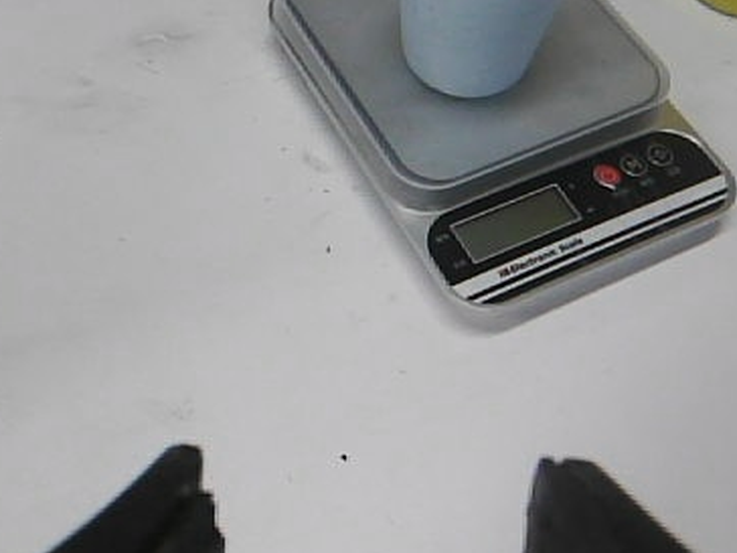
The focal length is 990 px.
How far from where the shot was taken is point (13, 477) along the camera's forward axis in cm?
36.5

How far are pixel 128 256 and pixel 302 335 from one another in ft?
0.272

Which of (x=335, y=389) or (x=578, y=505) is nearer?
(x=578, y=505)

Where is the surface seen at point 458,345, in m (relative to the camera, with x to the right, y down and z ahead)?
(0.037, 0.028, 0.406)

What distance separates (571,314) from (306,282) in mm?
113

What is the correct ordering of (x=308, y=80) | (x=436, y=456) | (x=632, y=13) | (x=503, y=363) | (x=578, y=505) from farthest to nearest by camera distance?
(x=632, y=13) → (x=308, y=80) → (x=503, y=363) → (x=436, y=456) → (x=578, y=505)

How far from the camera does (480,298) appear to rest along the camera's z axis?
1.297ft

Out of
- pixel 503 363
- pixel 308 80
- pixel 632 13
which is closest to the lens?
pixel 503 363

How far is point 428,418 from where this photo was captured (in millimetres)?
387

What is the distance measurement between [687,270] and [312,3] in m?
0.207

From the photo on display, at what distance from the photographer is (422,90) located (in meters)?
0.432

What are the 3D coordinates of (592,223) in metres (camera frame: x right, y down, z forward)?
(0.095, -0.022, 0.419)

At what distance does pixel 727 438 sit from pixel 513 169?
0.139 meters

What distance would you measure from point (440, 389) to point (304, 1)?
0.191 metres

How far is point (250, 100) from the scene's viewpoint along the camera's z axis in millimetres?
474

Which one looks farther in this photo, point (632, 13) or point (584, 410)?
point (632, 13)

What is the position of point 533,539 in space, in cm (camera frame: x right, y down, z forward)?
(2.1, 3.4, 12.6)

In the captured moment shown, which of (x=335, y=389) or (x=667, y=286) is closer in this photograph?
(x=335, y=389)

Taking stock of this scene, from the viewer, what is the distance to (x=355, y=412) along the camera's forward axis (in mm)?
387

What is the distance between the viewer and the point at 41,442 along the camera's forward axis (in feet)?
1.225

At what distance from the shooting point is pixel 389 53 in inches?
17.42

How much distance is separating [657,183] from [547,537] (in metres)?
0.344

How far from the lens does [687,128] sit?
454 mm
